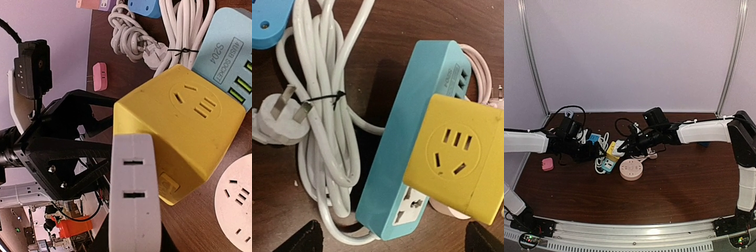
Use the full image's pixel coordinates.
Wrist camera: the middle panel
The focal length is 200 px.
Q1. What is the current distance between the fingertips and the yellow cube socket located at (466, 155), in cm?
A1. Approx. 6 centimetres

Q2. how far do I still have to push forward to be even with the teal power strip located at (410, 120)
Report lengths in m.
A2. Approx. 0.06 metres

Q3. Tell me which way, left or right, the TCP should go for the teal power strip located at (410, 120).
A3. Right

